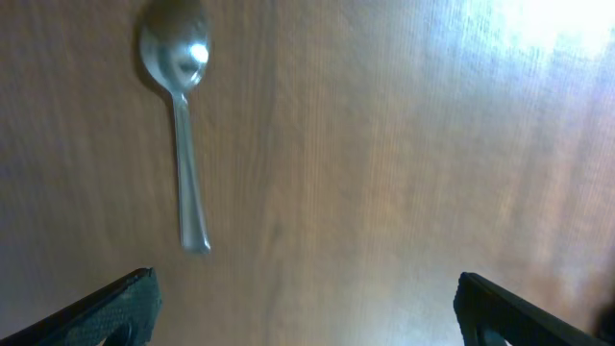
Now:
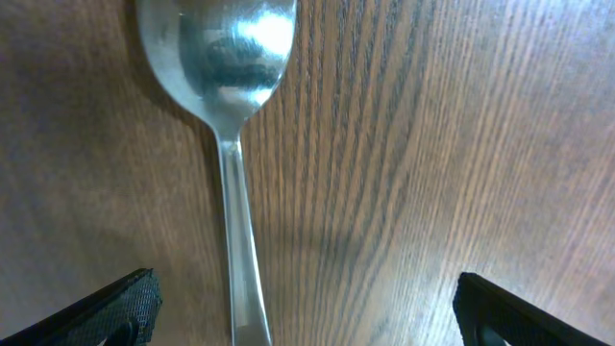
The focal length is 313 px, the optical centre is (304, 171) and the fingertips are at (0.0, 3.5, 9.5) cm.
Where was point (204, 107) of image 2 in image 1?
[166, 79]
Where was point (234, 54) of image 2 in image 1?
[181, 56]
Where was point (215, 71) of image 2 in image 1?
[172, 66]
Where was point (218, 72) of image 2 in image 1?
[174, 63]
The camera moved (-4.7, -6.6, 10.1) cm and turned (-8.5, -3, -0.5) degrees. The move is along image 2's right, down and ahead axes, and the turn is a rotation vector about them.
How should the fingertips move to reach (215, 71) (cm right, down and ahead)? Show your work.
In image 1: (172, 66)
Lens distortion: small
With the camera's turn undone = (172, 66) rotated by (8.5, 3, 0.5) degrees = (184, 13)
Disparity in y = 13 − 71 = -58 px
Pixels from centre = 13 − 171 = -158 px
Depth = (focal length × move down − pixels from centre × move ahead) / disparity = (313 × (-6.6) − (-158) × 10.1) / (-58) = (-2065.8 − (-1595.8)) / (-58) = -470 / (-58) = 8.1 cm
Right of the camera = (x − centre x) × depth / focal length = (215 − 304) × 8.1 / 313 = -2.3 cm
Down from the camera = (y − centre y) × depth / focal length = (71 − 171) × 8.1 / 313 = -2.6 cm
From the fingertips = (right, down, depth) − fingertips = (-2.3, -2.6, 8.1) − (0.0, 3.5, 9.5) = (-2.3, -6.1, -1.4) cm
Between the fingers? no
